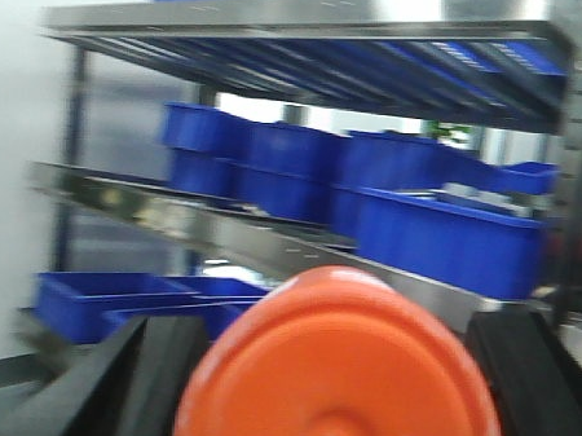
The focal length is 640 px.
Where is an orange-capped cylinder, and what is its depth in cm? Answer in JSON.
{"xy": [335, 401], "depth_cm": 8.9}
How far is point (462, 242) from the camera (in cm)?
121.7
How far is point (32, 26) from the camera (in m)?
2.42
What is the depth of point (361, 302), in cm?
9.1
